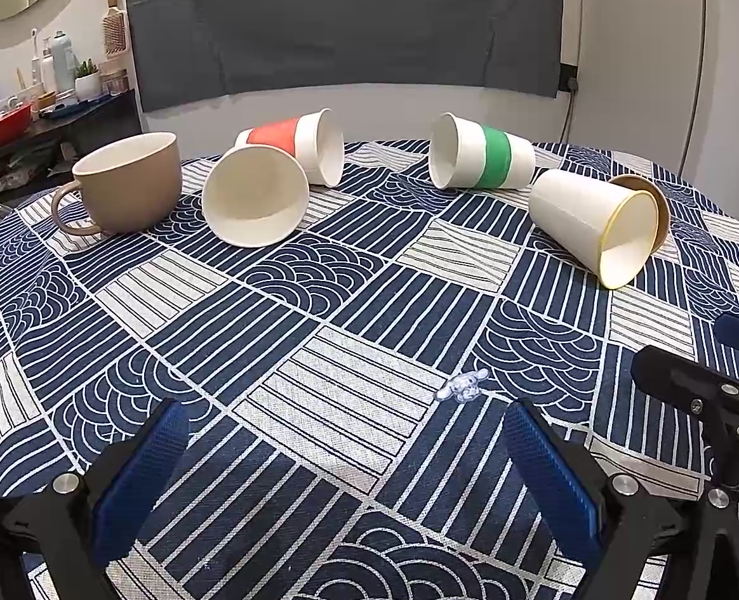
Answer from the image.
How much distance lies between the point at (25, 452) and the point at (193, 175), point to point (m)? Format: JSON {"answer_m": 0.344}
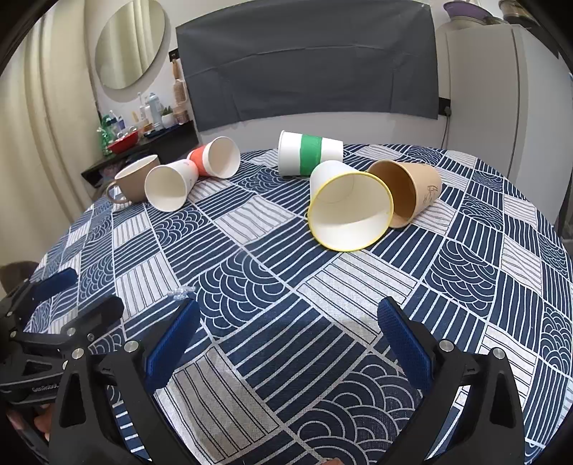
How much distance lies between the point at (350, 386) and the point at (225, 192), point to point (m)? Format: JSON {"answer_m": 0.302}
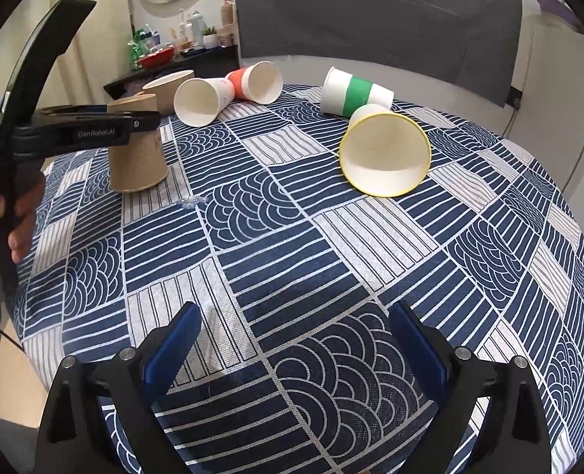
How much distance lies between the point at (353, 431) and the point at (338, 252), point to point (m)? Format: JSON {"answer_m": 0.114}
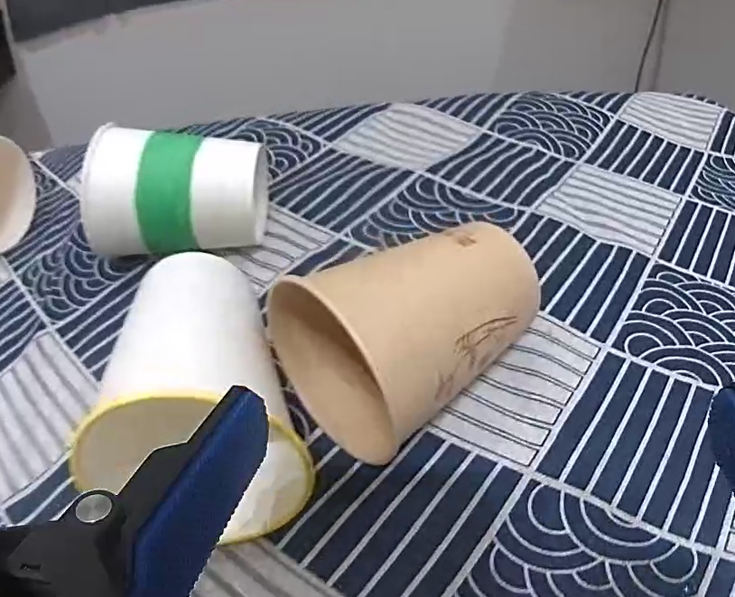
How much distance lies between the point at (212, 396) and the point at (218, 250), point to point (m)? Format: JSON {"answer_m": 0.169}
